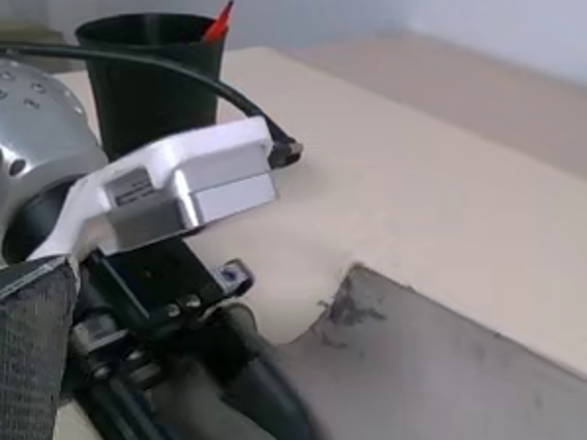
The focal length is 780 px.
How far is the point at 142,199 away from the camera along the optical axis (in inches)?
8.46

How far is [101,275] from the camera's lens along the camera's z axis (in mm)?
268

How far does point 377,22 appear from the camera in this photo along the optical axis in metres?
0.91

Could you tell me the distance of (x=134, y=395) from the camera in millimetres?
259

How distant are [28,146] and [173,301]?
7.3 centimetres

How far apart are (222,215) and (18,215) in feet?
0.30

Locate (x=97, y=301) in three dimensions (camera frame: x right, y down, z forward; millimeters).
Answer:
(-68, 28, 266)

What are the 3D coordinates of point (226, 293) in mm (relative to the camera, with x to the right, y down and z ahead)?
(-25, 27, 289)

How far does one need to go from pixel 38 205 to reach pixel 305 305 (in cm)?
15.6

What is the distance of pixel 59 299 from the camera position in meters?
0.09

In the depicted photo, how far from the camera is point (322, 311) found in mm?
362

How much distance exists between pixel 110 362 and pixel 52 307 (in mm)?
177

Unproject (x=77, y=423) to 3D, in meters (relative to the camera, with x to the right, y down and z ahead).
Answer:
(-0.084, 0.079, 0.298)

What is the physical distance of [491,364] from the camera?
30.4 centimetres

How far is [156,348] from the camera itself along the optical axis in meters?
0.27

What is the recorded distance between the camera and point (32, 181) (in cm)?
26.4

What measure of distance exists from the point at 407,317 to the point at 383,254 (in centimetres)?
10.0

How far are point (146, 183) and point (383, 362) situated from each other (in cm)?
15.8
